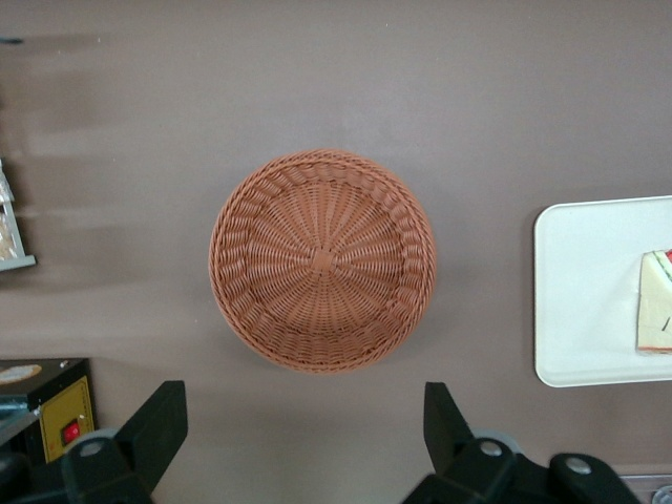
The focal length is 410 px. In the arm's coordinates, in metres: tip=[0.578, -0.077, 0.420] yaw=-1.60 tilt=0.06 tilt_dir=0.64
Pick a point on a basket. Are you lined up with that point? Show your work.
Basket: at (322, 260)
Where the gripper would land: (339, 261)
Error right in the picture ≈ -0.024 m
Error up in the picture ≈ 0.000 m
Picture right, in the arm's axes = (cos(yaw), sin(yaw)) = (cos(-1.60), sin(-1.60)) = (-0.029, -1.000)
Picture up, in the arm's axes = (-sin(yaw), cos(yaw)) = (1.000, -0.029)
Move = error right × picture right + error up × picture up = -0.024 × (-0.029, -1.000) + 0.000 × (1.000, -0.029) = (0.001, 0.024) m
New position = tip + move = (0.578, -0.077) + (0.001, 0.024) = (0.579, -0.053) m
Length of the move = √(0.001² + 0.024²) = 0.024 m
Lined up (within 0.02 m)? 0.024 ≥ 0.02, so no
